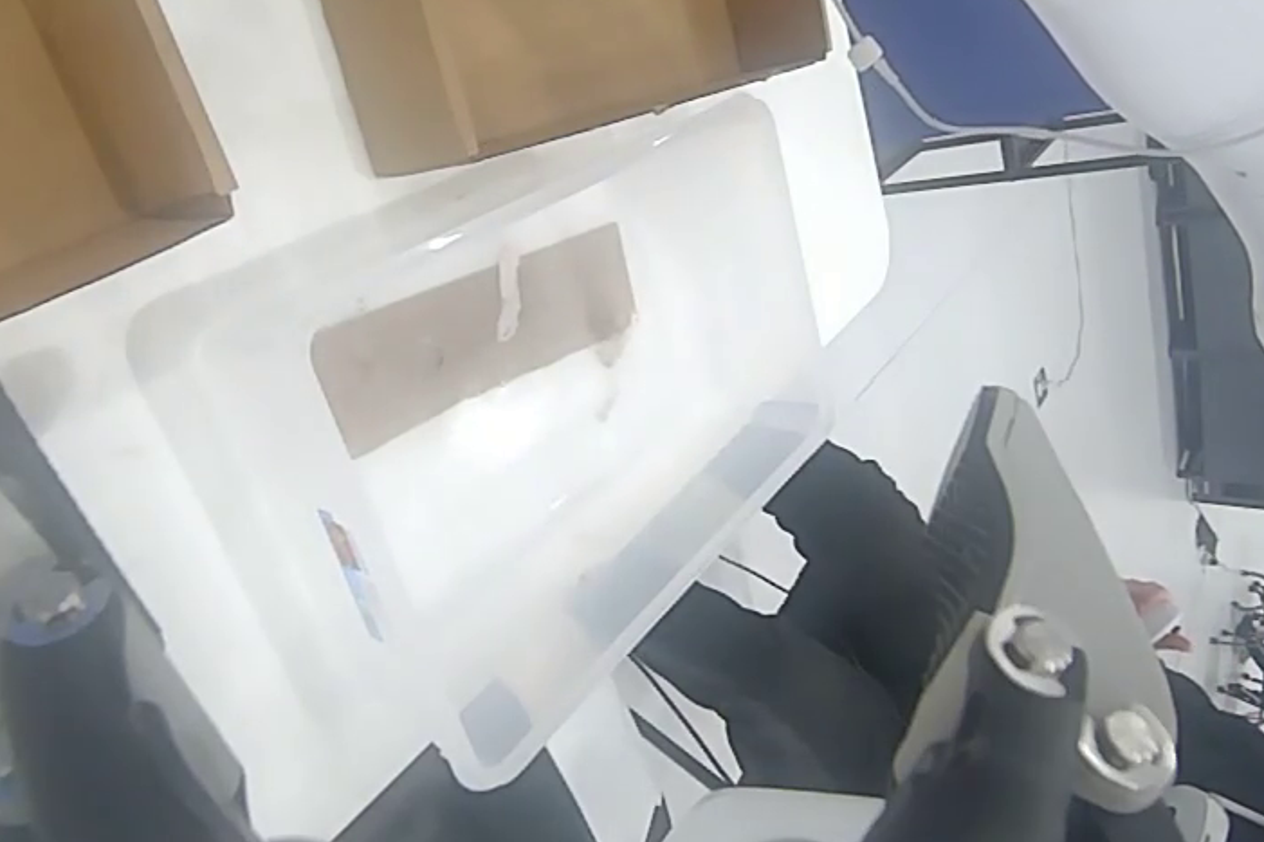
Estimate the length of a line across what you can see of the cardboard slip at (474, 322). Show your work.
Real span ≈ 6.0 cm
Endpoints: (457, 278), (499, 387)
Span in pixels = √((499 - 457)² + (387 - 278)²) = 117 px
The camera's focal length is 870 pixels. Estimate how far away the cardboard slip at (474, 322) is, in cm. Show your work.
Distance from the camera = focal length × real span / span in pixels = 870 × 6.0 / 117 = 44.6 cm
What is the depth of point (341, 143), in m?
0.384
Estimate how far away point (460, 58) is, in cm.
42.2
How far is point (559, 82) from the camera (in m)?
0.471
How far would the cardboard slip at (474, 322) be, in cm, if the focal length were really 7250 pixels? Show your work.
Distance from the camera = focal length × real span / span in pixels = 7250 × 6.0 / 117 = 371.8 cm
